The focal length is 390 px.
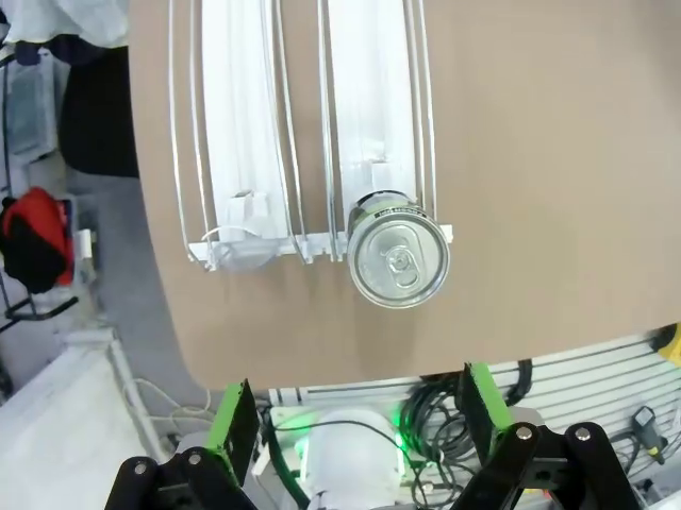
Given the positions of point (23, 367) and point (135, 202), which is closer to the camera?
point (135, 202)

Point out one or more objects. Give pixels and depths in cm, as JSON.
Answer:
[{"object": "dispenser", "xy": [246, 128], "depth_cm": 32.0}]

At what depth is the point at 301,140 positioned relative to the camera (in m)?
0.325

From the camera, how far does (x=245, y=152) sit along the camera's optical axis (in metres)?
0.326

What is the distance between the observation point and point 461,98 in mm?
313

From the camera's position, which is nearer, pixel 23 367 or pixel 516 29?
pixel 516 29

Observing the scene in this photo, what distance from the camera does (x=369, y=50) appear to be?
0.978 feet

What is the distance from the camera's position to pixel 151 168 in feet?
1.104

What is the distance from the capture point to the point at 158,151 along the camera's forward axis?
332 mm

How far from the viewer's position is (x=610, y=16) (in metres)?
0.274

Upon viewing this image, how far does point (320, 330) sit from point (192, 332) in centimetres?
13.8

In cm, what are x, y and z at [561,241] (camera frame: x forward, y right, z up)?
(34.7, 22.2, 2.0)

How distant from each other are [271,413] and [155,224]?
1.157ft

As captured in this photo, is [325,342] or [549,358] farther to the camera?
[549,358]

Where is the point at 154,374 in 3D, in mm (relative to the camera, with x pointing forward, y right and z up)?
(1441, -777, -473)

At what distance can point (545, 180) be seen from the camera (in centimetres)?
33.1

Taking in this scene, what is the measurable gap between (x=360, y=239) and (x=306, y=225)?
152 mm

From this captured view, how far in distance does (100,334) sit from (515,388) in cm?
152.5
